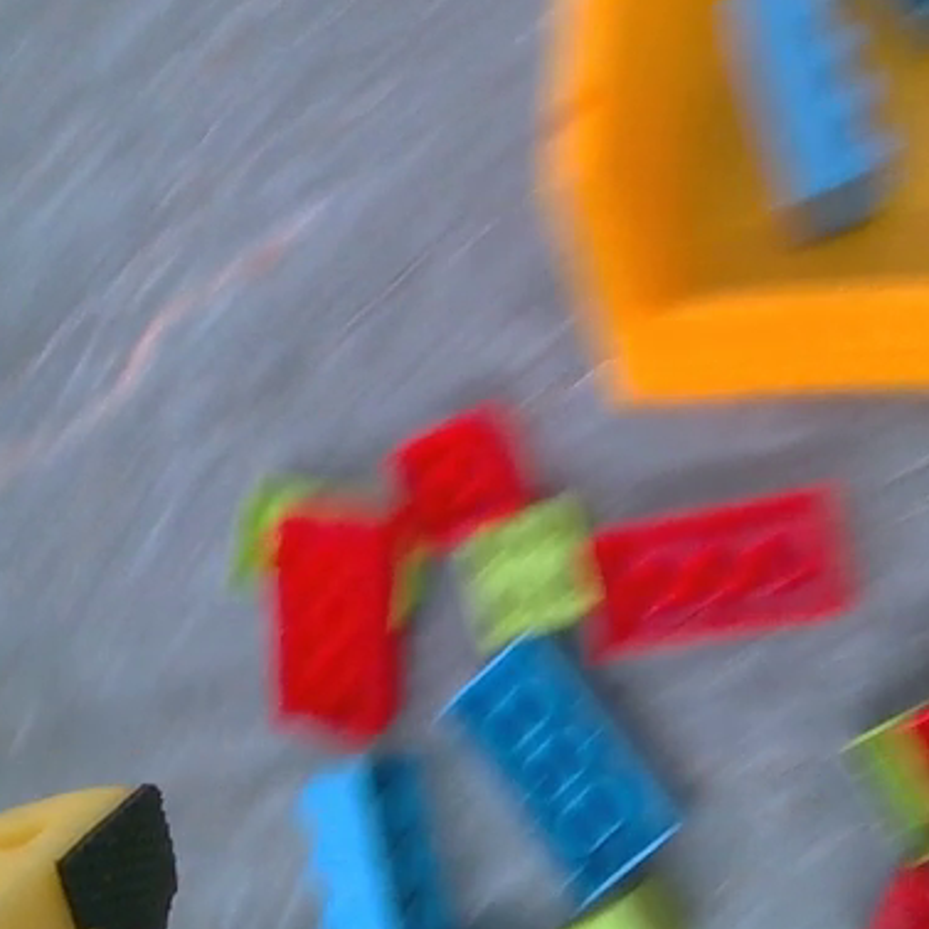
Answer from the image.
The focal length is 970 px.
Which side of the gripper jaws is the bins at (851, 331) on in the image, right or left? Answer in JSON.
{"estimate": "right"}
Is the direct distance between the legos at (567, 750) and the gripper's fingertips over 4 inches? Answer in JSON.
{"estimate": true}
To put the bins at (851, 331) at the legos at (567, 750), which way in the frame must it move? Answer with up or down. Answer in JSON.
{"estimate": "down"}
